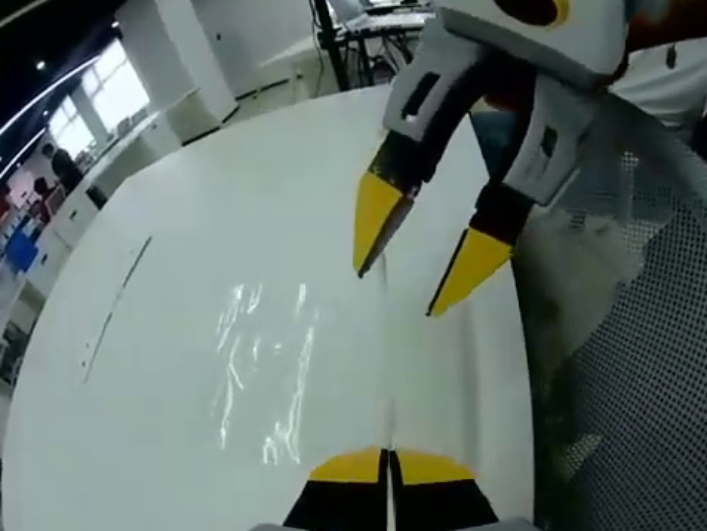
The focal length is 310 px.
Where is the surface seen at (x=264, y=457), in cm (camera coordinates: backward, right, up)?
(-21.0, -7.5, -15.0)

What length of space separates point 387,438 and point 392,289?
129mm

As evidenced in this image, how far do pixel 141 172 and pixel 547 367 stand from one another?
128.8 cm

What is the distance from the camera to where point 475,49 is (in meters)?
0.110

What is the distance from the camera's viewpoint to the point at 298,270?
0.329 meters

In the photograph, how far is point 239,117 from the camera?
144.42 inches

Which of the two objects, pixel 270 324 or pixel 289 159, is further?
pixel 289 159

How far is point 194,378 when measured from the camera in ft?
0.917

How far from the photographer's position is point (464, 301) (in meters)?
0.249

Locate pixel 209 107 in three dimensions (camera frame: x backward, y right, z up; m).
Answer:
(-3.384, -1.880, 2.067)

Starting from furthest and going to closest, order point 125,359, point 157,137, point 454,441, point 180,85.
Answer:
point 180,85
point 157,137
point 125,359
point 454,441

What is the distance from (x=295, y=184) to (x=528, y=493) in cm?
45.3

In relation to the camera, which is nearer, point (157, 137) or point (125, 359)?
point (125, 359)

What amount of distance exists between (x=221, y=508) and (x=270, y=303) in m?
0.204

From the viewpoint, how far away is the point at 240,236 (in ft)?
1.337

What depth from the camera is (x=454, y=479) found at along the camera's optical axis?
0.243ft

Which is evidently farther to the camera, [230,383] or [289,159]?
[289,159]

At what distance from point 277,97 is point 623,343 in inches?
175.67

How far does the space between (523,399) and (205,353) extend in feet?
0.987

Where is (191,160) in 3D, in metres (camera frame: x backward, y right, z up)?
(-0.738, -0.439, 0.291)

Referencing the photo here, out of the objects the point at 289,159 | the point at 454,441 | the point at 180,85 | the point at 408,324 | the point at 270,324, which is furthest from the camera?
the point at 180,85

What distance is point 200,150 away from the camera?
2.537ft

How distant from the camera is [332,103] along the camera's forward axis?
0.667 meters
